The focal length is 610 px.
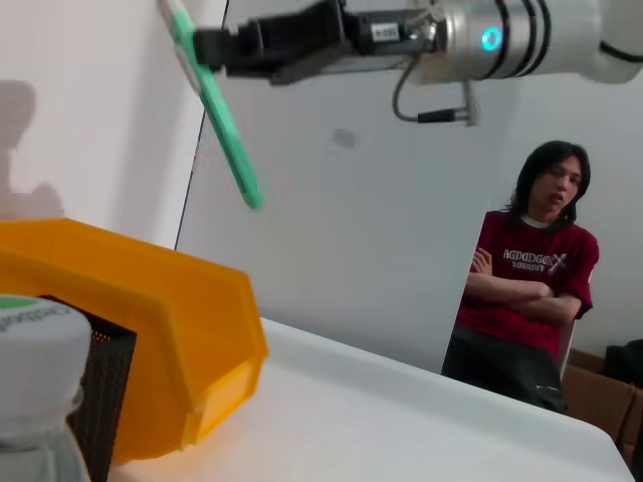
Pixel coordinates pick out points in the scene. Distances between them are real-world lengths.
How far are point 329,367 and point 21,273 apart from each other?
0.376m

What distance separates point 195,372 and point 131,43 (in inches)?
13.93

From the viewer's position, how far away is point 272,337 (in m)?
0.743

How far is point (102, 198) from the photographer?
26.00 inches

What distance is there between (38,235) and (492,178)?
0.531 m

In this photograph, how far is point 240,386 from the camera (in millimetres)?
470

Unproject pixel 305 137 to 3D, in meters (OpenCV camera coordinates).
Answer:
(-0.011, -0.142, 0.811)

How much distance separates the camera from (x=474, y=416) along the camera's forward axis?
65.5cm

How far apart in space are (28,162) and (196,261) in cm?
17.5

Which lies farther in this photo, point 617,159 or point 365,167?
point 617,159

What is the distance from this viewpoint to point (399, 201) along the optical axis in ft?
2.627

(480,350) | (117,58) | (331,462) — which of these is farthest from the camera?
(480,350)

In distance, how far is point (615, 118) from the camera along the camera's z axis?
90.37 inches

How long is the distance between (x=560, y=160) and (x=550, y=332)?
56.2 centimetres

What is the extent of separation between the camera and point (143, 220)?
755mm

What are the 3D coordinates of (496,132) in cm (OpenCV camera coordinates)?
(22.8, -14.0, 76.9)

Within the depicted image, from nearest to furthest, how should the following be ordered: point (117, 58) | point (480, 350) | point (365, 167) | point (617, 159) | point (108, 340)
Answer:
1. point (108, 340)
2. point (117, 58)
3. point (365, 167)
4. point (480, 350)
5. point (617, 159)

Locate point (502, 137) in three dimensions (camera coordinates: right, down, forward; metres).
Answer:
(0.235, -0.134, 0.769)

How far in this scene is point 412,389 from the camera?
68.8cm

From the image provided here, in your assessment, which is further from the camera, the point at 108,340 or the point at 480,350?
the point at 480,350

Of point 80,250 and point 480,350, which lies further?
point 480,350

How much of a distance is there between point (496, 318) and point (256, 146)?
1383mm

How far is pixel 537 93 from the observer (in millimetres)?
2328
